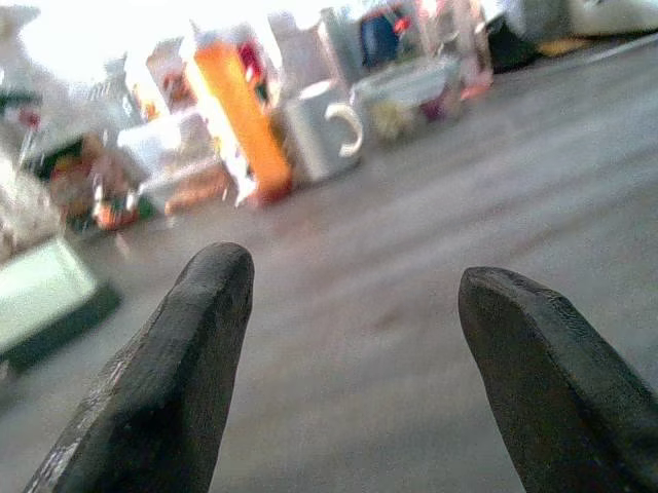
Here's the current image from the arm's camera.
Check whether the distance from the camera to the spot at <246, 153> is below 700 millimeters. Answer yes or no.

yes

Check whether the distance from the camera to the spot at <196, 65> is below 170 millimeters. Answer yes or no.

no

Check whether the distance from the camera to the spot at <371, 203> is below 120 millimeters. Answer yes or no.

no

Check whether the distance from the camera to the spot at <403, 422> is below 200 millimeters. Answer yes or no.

yes

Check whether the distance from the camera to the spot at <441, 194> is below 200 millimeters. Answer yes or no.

no

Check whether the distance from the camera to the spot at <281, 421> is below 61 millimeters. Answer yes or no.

no

